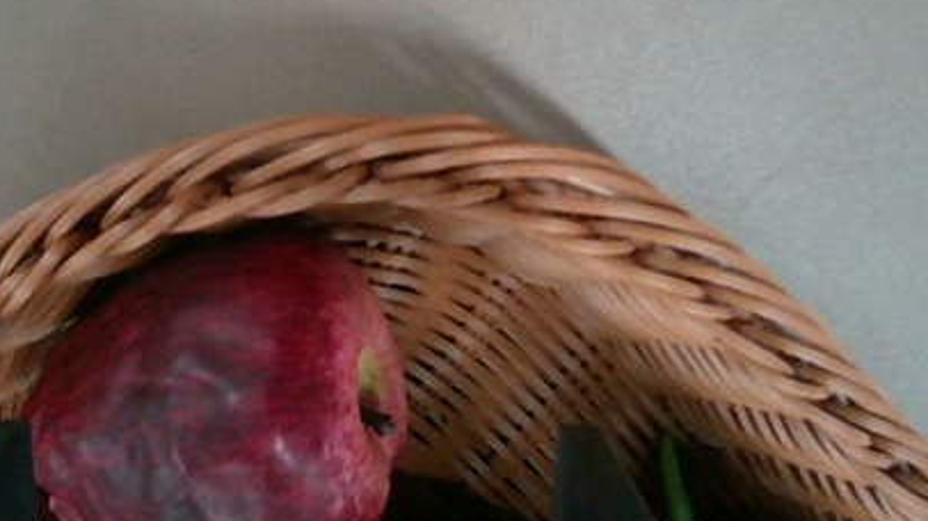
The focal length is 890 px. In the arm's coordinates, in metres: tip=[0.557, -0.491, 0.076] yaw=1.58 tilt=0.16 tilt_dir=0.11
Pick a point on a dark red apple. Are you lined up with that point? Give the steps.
Dark red apple: at (218, 417)
Going straight down, the gripper lands at: (294, 474)
Offset right in the image ~ -0.014 m
Offset up in the image ~ 0.011 m
Image right, in the arm's axes = (cos(yaw), sin(yaw)) = (cos(1.58), sin(1.58)) = (-0.009, 1.000)
Image up, in the arm's axes = (-sin(yaw), cos(yaw)) = (-1.000, -0.009)
Move = offset right * image right + offset up * image up = -0.014 * (-0.009, 1.000) + 0.011 * (-1.000, -0.009) = (-0.011, -0.014) m
Target = tip + move = (0.557, -0.491) + (-0.011, -0.014) = (0.546, -0.505) m
Distance to move = sqrt((-0.011)**2 + (-0.014)**2) = 0.018 m
Lined up (within 0.02 m)? 0.018 < 0.02, so yes
